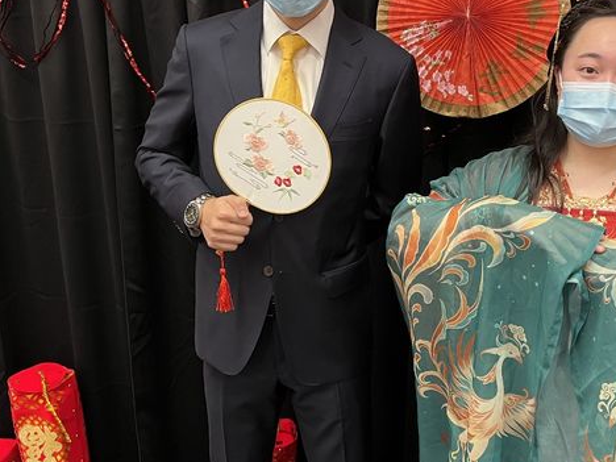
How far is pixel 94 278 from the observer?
2117mm

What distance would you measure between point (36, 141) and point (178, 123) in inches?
36.6

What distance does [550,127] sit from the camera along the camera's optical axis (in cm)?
129

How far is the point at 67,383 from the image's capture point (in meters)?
2.10

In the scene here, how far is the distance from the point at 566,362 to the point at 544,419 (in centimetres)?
10

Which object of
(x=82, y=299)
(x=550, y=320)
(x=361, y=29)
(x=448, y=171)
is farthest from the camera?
(x=82, y=299)

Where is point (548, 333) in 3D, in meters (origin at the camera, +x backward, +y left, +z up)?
(-1.11, -0.38, -0.16)

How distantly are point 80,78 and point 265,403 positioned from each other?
1.08m

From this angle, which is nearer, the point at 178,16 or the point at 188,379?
the point at 178,16

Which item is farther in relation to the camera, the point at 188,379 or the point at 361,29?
the point at 188,379

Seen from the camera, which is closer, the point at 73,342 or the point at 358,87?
the point at 358,87

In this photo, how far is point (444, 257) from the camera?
3.91 feet

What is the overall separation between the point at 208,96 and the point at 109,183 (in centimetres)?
75

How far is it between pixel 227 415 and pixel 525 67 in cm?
92

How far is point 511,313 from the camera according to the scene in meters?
1.17

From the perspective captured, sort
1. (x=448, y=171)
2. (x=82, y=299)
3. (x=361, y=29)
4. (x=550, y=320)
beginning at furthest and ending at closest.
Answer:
(x=82, y=299) → (x=448, y=171) → (x=361, y=29) → (x=550, y=320)

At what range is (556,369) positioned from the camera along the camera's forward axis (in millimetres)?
1145

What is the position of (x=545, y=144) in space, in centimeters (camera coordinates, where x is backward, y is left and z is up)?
(-129, -44, 16)

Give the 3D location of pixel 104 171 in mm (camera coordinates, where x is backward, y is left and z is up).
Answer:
(-1941, 551, 161)

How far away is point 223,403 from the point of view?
4.69 ft

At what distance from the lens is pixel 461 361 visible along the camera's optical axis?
4.02 ft

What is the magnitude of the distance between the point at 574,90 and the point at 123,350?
61.1 inches

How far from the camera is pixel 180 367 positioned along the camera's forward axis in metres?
2.11
